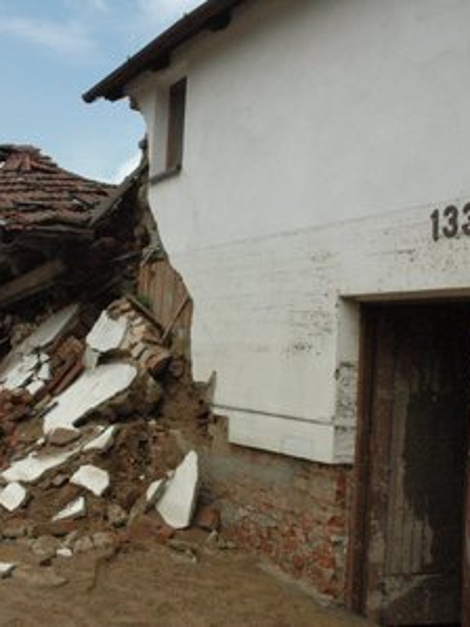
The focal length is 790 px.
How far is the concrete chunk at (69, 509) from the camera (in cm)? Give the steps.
Edge pixels: (52, 521), (85, 500)
Physical size ≈ 30.8 cm
Size in the image = sqrt((85 - 52)^2 + (521 - 500)^2) = 39 px
Depth = focal length * physical size / size in the image = 790 * 30.8 / 39 = 623.9 cm
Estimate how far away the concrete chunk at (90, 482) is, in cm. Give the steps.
Edge pixels: (75, 470), (108, 488)
Physical size ≈ 30.1 cm
Size in the image = sqrt((108 - 75)^2 + (488 - 470)^2) = 38 px
Depth = focal length * physical size / size in the image = 790 * 30.1 / 38 = 625.8 cm
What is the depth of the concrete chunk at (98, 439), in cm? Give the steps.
Edge pixels: (85, 452), (116, 425)
Physical size ≈ 34.9 cm
Size in the image = sqrt((116 - 85)^2 + (452 - 425)^2) = 41 px
Depth = focal length * physical size / size in the image = 790 * 34.9 / 41 = 672.5 cm
